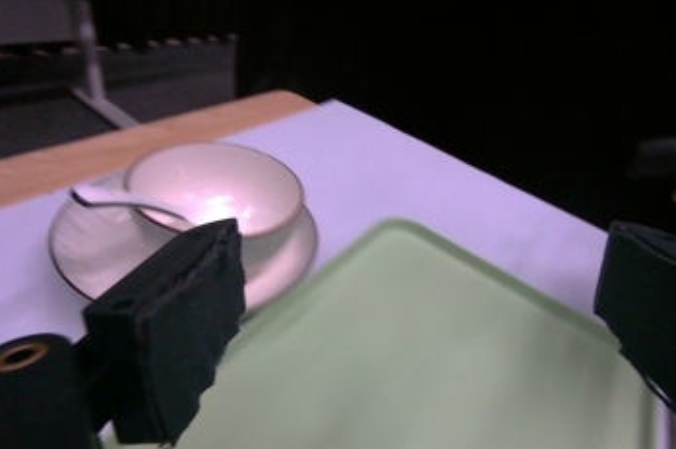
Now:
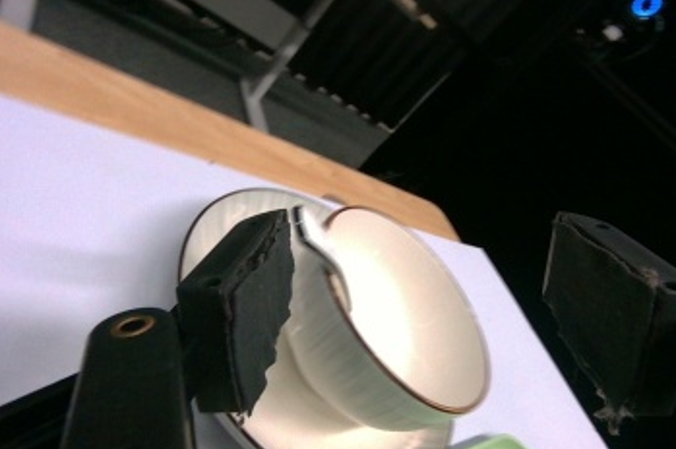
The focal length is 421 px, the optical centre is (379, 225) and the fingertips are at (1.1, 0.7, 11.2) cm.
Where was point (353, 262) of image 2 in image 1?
[166, 189]
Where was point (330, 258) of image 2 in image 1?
[132, 202]
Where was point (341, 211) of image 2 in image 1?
[136, 162]
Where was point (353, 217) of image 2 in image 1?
[153, 163]
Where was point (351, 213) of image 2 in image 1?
[147, 159]
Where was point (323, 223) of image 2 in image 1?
[122, 185]
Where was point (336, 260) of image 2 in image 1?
[140, 200]
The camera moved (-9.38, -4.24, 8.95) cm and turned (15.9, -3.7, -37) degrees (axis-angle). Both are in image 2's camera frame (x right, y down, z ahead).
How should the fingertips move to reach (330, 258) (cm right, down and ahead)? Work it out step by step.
Same point in image 1: (132, 202)
Lens distortion: small
Without the rotation = (132, 202) rotated by (-15.9, 3.7, 37) degrees = (195, 181)
Disparity in x = 195 - 330 = -135 px
Pixels from centre = 195 - 379 = -184 px
Depth = (focal length * move right - pixels from centre * move ahead) / disparity = (421 * (-9.38) - (-184) * 8.95) / (-135) = (-3948.98 - (-1646.8)) / (-135) = -2302.18 / (-135) = 17.1 cm
Right of the camera = (x - centre x) * depth / focal length = (330 - 379) * 17.1 / 421 = -2.0 cm
Down from the camera = (y - centre y) * depth / focal length = (258 - 225) * 17.1 / 421 = 1.3 cm
From the fingertips = (right, down, depth) - fingertips = (-2.0, 1.3, 17.1) - (1.1, 0.7, 11.2) = (-3.1, 0.6, 5.9) cm
Between the fingers? no
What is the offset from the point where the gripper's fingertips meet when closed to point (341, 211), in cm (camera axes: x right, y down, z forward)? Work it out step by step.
Same point in image 1: (136, 162)
Lens distortion: small
Without the rotation = (136, 162) rotated by (-15.9, 3.7, 37) degrees = (224, 156)
Disparity in x = 224 - 341 = -117 px
Pixels from centre = 224 - 379 = -155 px
Depth = (focal length * move right - pixels from centre * move ahead) / disparity = (421 * (-9.38) - (-155) * 8.95) / (-117) = (-3948.98 - (-1387.25)) / (-117) = -2561.73 / (-117) = 21.9 cm
Right of the camera = (x - centre x) * depth / focal length = (341 - 379) * 21.9 / 421 = -2.0 cm
Down from the camera = (y - centre y) * depth / focal length = (211 - 225) * 21.9 / 421 = -0.7 cm
From the fingertips = (right, down, depth) - fingertips = (-2.0, -0.7, 21.9) - (1.1, 0.7, 11.2) = (-3.1, -1.4, 10.7) cm
Between the fingers? no
